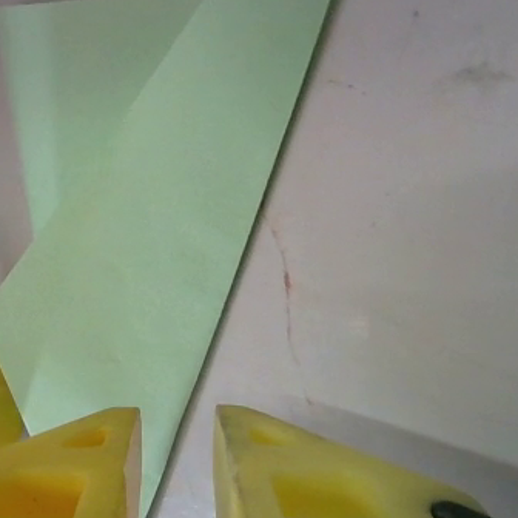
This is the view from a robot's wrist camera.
> How far should I advance the hand so its fingertips are level with the pale green paper near (102,319)?
0.039m
> How far should the hand move laterally to line up with the pale green paper near (102,319)?
left 0.016m
